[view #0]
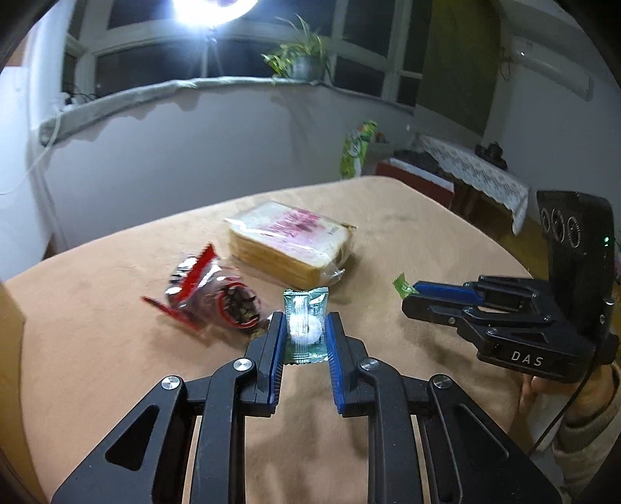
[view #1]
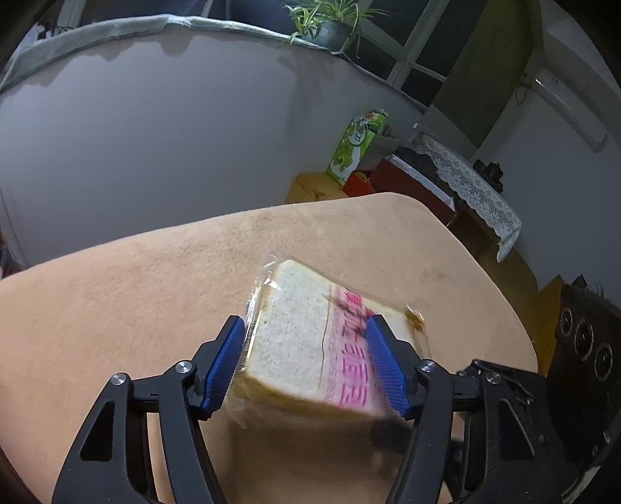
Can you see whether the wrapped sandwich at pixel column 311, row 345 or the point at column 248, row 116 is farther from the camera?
point at column 248, row 116
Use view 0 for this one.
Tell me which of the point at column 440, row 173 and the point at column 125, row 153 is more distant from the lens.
point at column 440, row 173
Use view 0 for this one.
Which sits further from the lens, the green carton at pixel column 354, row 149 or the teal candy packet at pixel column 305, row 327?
green carton
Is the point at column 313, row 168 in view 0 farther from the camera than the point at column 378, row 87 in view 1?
Yes
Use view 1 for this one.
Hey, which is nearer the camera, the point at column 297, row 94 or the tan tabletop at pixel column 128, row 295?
tan tabletop at pixel column 128, row 295
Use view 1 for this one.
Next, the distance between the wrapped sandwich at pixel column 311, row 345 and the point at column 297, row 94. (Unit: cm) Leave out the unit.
67.3
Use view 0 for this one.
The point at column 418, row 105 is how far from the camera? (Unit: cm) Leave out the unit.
93.0
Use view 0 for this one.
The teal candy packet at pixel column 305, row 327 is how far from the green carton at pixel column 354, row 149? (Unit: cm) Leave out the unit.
92.4
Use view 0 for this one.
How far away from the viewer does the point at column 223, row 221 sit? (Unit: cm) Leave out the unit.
27.9
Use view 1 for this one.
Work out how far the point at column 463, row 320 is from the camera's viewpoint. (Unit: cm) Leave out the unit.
23.2
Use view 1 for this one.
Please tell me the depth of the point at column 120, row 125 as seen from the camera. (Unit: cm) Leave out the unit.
33.2
